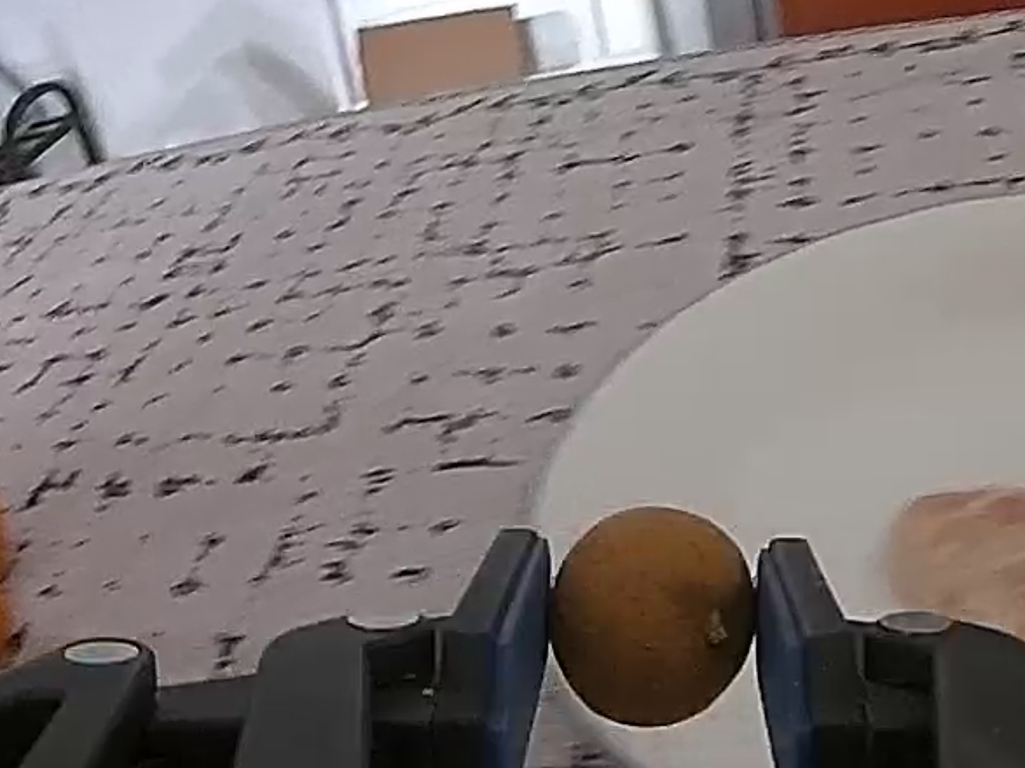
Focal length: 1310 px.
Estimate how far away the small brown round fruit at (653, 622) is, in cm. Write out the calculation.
True span ≈ 2.2 cm
Opposite edges: (653, 507), (653, 728)
Span in pixels = 728 - 507 = 221 px
Distance from the camera = focal length * true span / span in pixels = 1310 * 2.2 / 221 = 13.0 cm
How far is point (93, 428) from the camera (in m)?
0.371
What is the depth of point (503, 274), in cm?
41.6
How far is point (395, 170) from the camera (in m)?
0.523
